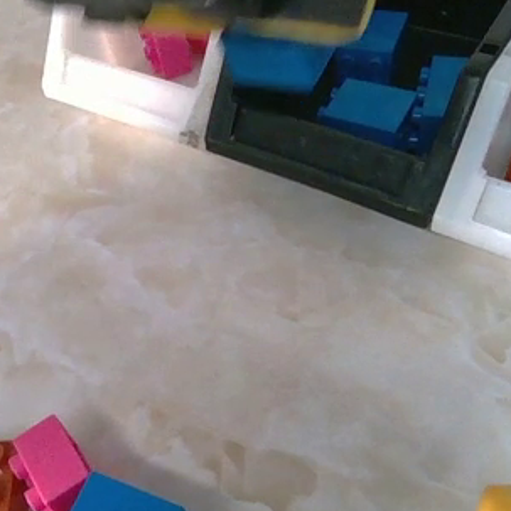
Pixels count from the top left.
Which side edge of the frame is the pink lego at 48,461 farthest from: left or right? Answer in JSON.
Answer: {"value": "right"}
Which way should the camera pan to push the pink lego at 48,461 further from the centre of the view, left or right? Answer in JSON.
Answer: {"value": "right"}
